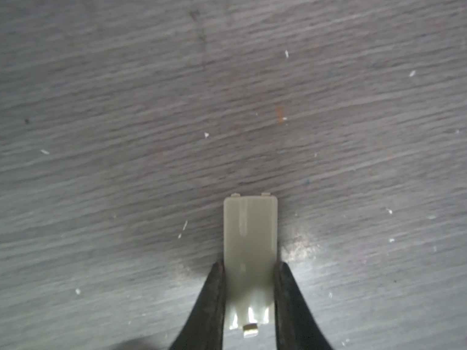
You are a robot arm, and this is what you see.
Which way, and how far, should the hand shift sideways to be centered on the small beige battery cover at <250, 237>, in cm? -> 0.2 cm to the right
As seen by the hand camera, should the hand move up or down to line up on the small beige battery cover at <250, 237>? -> up
